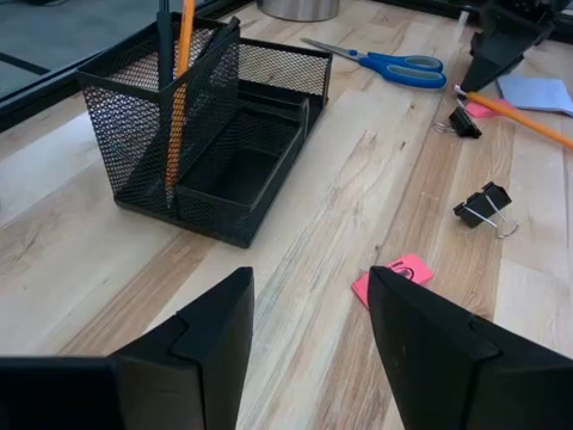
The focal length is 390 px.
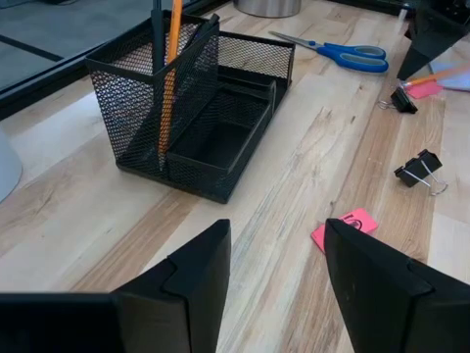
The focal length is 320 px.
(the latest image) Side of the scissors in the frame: right.
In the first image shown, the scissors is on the right.
